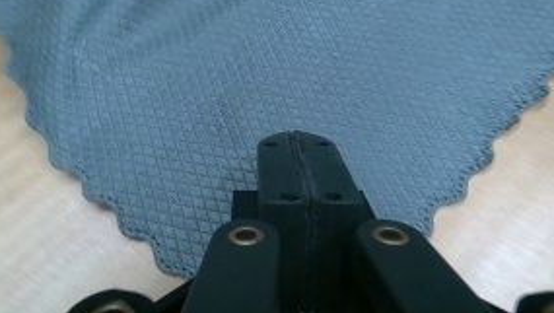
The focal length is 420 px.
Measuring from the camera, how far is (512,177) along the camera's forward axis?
11.8cm

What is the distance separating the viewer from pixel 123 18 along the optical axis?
0.442 ft

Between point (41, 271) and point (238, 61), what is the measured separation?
8.0 cm

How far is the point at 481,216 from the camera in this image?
11.4 centimetres

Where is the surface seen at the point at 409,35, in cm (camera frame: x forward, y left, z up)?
(13.5, -4.1, 3.8)

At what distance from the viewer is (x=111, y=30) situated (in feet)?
0.436

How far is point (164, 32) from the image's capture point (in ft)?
0.436

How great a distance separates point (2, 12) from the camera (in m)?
0.125

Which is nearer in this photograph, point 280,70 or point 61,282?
point 61,282

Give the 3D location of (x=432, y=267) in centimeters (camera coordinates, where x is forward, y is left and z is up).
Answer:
(6.3, -2.3, -1.6)

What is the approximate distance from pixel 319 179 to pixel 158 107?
0.063 meters

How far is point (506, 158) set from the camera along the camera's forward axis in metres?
0.120

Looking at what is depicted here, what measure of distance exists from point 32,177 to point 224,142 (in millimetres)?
55

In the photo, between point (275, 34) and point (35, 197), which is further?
point (275, 34)

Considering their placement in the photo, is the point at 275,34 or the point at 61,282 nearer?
the point at 61,282

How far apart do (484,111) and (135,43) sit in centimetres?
10.8

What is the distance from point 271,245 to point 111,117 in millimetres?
76

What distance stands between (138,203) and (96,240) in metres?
0.014

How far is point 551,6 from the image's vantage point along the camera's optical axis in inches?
5.51

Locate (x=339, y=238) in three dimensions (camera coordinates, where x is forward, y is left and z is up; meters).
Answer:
(0.076, -0.011, -0.014)

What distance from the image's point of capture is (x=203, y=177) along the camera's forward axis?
11.1cm
